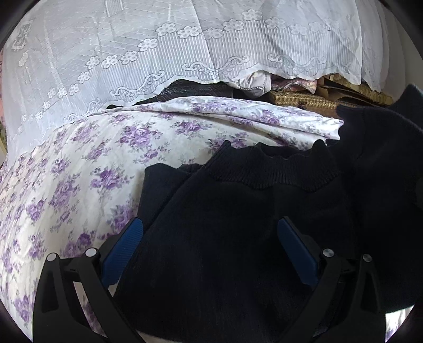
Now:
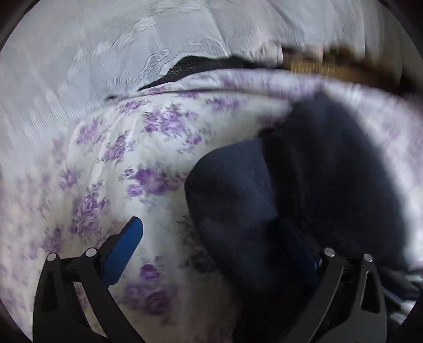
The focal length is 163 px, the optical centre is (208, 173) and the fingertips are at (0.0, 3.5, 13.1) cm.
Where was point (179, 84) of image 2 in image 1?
[160, 105]
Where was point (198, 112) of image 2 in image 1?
[163, 132]
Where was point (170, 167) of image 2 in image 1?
[123, 172]
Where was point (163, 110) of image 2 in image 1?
[139, 126]
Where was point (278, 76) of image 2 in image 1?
[243, 107]
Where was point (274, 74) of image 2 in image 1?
[243, 103]
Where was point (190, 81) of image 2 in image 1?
[170, 104]
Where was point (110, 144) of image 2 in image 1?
[94, 147]
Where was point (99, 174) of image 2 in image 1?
[80, 167]
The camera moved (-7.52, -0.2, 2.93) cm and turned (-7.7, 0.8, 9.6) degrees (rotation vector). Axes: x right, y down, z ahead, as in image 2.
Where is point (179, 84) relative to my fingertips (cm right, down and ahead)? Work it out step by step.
In image 1: (160, 105)
Lens distortion: too large to triangulate
Estimated depth ≈ 25.3 cm
Right of the camera ≈ -5.2 cm
Down from the camera ≈ -15.7 cm
Offset = (right, down, depth) - fingertips = (-5.2, -15.7, 25.3) - (0.0, 3.5, 13.1) = (-5.2, -19.2, 12.2) cm
Would closing now pinch that exact spot? no
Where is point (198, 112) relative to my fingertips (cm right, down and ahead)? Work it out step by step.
In image 1: (163, 132)
Lens distortion: small
Corrected for the turn = (163, 132) rotated by (7.7, -0.8, -9.6) degrees = (150, 116)
Shift in x = 150 - 198 = -48 px
Pixels from centre = 150 - 208 = -58 px
Depth = (focal length · move right - pixels from centre · move ahead) / shift = (163 · (-7.52) - (-58) · 2.93) / (-48) = (-1225.76 - (-169.94)) / (-48) = -1055.82 / (-48) = 22.0 cm
Right of the camera ≈ -1.5 cm
Down from the camera ≈ -8.6 cm
Offset = (right, down, depth) - fingertips = (-1.5, -8.6, 22.0) - (0.0, 3.5, 13.1) = (-1.5, -12.1, 8.9) cm
Would closing now pinch that exact spot? no
